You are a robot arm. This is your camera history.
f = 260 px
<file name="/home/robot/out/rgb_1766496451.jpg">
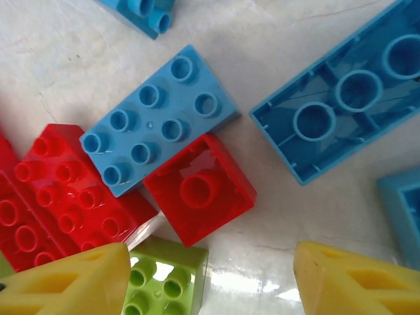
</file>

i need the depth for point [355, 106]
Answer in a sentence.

The distance between the lens and point [355, 106] is 9.2 centimeters.

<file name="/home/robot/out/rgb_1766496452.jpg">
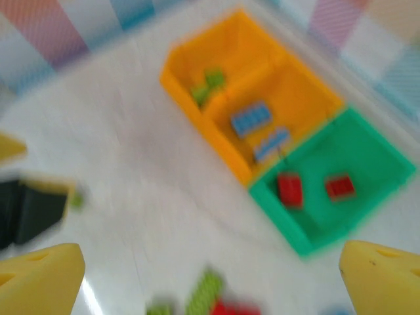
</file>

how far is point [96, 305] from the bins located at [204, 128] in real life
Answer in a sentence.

From the bins located at [204, 128] to point [96, 305] it is 30.0 centimeters.

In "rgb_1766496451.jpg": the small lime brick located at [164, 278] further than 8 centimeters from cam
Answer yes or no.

Yes

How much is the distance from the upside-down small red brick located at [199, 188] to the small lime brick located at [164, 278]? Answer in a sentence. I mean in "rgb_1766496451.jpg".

A string stretched from the upside-down small red brick located at [199, 188] to the small lime brick located at [164, 278] would measure 4.2 centimeters.

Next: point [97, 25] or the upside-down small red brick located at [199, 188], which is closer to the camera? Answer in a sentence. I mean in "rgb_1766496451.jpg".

Checking point [97, 25] against the upside-down small red brick located at [199, 188], the one with less depth is the upside-down small red brick located at [199, 188].

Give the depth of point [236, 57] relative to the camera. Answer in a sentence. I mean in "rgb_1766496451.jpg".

The distance from the camera to point [236, 57] is 11.1 centimeters.

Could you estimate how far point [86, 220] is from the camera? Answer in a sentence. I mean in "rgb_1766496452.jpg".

Looking through the camera, point [86, 220] is about 40.3 centimeters away.

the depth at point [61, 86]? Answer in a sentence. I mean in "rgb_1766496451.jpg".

Measured from the camera, point [61, 86] is 13.6 centimeters away.

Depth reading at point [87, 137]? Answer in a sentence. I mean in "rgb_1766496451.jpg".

Point [87, 137] sits 10.9 centimeters from the camera.

